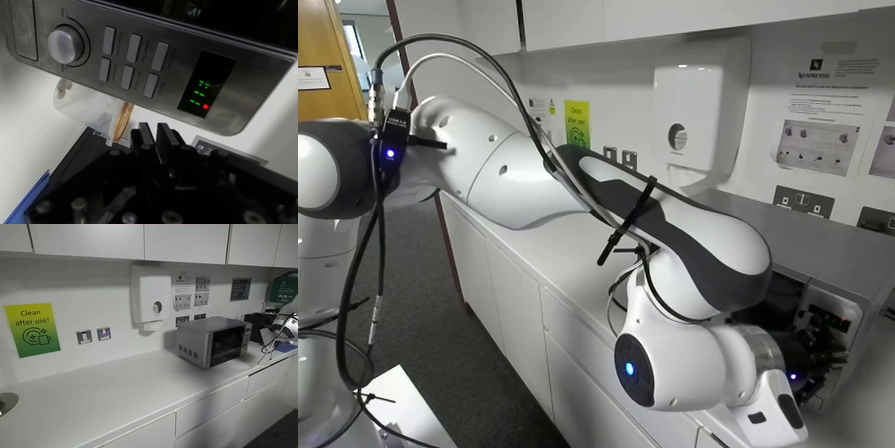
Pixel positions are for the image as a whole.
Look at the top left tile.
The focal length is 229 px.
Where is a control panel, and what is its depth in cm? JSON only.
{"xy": [145, 69], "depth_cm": 19.1}
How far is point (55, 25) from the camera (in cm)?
20.4
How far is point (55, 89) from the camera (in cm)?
42.2
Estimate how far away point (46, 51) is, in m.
0.225
